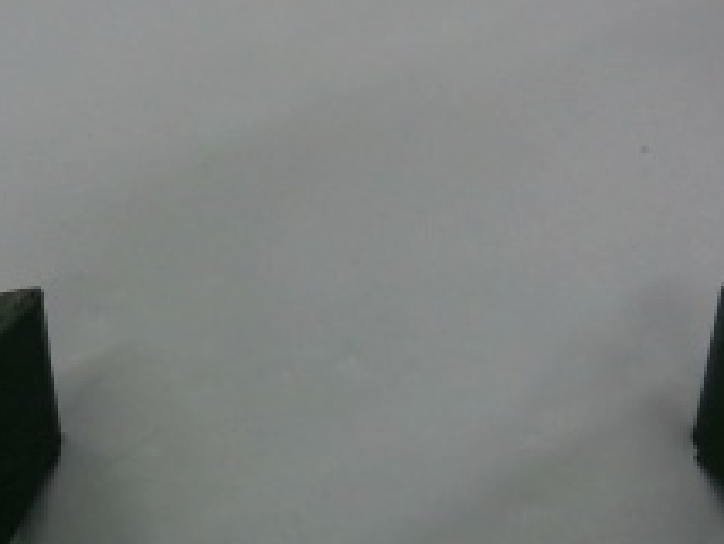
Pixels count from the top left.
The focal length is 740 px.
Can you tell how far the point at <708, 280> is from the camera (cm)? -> Looks like 11.5 centimetres.
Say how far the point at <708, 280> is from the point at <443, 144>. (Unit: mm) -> approx 46 millimetres
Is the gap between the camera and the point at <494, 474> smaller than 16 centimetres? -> Yep.
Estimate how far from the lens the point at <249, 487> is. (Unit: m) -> That's 0.097 metres.
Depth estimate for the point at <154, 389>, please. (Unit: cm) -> 10.2 centimetres or so.
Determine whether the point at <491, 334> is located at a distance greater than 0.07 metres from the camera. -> Yep.
